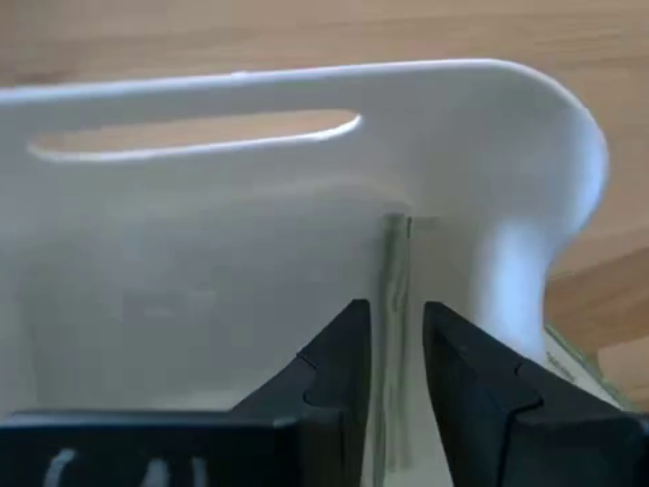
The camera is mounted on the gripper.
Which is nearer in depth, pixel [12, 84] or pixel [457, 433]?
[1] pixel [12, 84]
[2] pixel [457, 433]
2
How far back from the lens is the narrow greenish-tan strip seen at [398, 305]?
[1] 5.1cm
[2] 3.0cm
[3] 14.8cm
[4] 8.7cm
3
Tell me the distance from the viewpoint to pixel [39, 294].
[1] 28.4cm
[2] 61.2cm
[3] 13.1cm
3
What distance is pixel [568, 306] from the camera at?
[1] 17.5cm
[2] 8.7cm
1
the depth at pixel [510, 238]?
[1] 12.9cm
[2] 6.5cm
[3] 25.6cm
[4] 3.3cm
1
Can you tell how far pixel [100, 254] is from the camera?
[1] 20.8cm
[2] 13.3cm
2
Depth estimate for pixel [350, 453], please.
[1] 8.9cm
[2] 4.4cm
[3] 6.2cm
3
